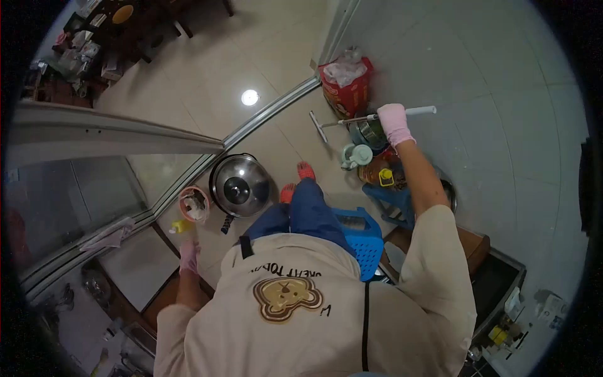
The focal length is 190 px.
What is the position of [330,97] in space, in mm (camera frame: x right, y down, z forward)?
(176, -506, 998)

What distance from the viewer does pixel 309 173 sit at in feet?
4.102

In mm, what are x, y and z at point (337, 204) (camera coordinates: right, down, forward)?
(280, 127, 1417)

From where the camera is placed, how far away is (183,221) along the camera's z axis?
111.0 centimetres

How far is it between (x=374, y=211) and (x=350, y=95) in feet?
2.814

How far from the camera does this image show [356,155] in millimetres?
1007

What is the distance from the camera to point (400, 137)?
1.397 feet

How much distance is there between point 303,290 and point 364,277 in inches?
32.95

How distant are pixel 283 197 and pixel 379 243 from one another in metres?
0.677

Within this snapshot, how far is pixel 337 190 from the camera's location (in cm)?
137.8

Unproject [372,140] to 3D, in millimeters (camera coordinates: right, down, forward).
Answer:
(412, -266, 1025)

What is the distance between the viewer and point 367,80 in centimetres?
84.4

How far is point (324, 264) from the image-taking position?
356 millimetres

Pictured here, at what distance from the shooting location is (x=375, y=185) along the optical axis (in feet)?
4.156

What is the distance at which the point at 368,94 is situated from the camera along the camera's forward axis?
98.4 cm

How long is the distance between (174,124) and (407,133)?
219.7cm

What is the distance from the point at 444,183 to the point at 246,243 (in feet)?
3.207
